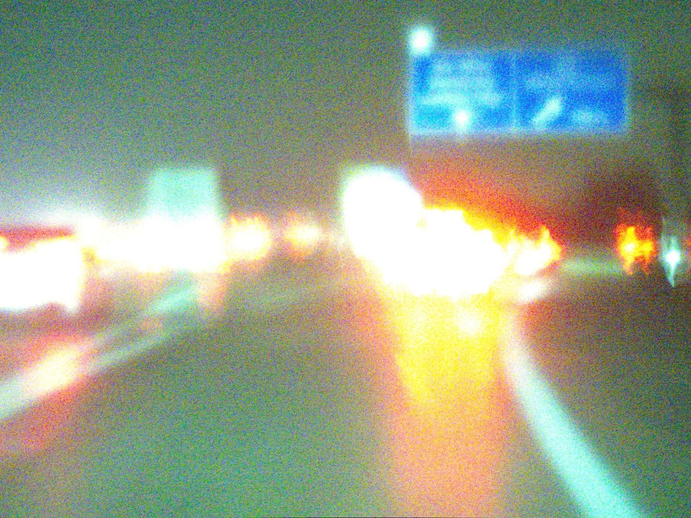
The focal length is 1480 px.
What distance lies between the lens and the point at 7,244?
21.4 meters

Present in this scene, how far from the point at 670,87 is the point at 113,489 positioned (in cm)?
4784

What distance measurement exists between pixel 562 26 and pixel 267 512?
48035 mm

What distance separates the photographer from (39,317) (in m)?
21.5

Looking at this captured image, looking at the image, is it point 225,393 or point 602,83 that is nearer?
point 225,393

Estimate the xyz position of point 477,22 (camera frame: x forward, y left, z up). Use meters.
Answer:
(54.69, -4.88, 8.69)

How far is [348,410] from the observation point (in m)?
12.9

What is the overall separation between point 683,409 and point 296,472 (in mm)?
4727

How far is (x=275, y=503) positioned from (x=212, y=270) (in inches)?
1837

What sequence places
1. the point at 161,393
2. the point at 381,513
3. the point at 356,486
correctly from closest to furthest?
the point at 381,513, the point at 356,486, the point at 161,393

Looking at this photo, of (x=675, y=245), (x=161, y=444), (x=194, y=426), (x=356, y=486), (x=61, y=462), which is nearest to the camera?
(x=356, y=486)

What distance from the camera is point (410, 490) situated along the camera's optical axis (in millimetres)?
8885

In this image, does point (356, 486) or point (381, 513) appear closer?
point (381, 513)

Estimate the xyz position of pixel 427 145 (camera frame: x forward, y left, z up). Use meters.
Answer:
(55.12, -3.07, 4.21)

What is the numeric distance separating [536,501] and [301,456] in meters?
2.21

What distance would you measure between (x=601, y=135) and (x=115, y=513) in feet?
158

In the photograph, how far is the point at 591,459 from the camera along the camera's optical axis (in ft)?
33.8

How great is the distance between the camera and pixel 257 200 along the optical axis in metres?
54.9

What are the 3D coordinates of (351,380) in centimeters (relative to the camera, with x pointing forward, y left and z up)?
(1512, -6, -124)

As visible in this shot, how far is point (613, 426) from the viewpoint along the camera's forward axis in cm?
1182

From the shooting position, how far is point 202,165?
54781mm

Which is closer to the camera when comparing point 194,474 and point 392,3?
point 194,474

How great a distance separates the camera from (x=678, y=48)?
5388 centimetres
